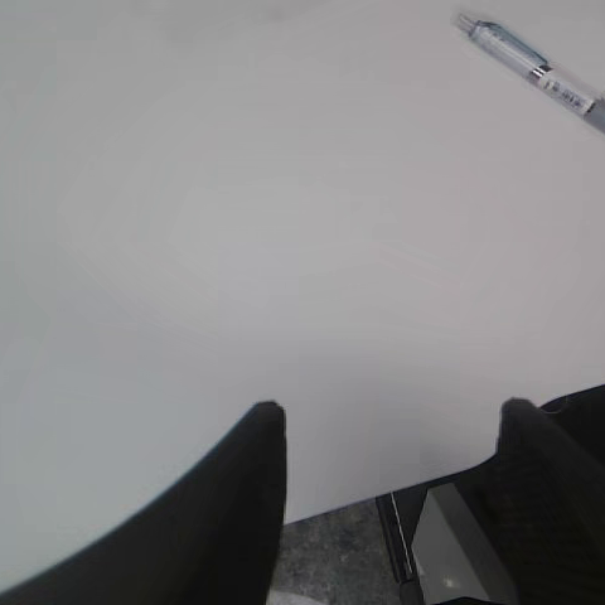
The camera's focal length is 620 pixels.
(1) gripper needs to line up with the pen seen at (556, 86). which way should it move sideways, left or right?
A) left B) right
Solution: B
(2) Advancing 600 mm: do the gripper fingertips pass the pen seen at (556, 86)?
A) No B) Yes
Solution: B
